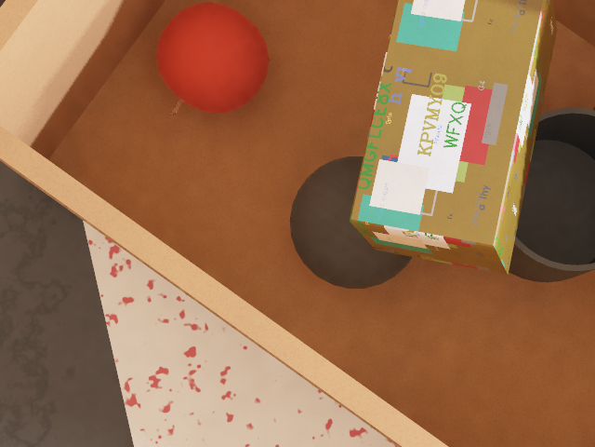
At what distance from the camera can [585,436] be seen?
0.88 meters

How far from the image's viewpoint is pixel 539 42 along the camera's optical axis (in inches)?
29.22

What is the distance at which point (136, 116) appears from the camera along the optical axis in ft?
2.95

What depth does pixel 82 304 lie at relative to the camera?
0.90 m

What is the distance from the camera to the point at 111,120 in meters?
0.90

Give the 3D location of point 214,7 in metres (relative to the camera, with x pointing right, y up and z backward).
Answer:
(-0.045, 0.116, -0.855)

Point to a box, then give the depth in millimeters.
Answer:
(455, 129), 729 millimeters

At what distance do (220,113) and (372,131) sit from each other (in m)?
0.16

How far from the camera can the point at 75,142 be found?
0.90 m

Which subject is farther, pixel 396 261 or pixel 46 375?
pixel 46 375

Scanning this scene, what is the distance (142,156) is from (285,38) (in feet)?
0.35

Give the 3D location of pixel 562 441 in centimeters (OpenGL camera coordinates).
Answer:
(14.7, -12.1, -88.3)

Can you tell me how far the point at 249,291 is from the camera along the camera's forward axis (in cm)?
89.0

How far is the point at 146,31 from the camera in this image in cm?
90.4

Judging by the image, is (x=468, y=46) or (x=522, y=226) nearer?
(x=468, y=46)

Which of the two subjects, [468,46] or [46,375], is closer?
[468,46]

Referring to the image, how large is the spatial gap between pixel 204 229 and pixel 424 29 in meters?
0.21

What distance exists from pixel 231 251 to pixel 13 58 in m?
0.22
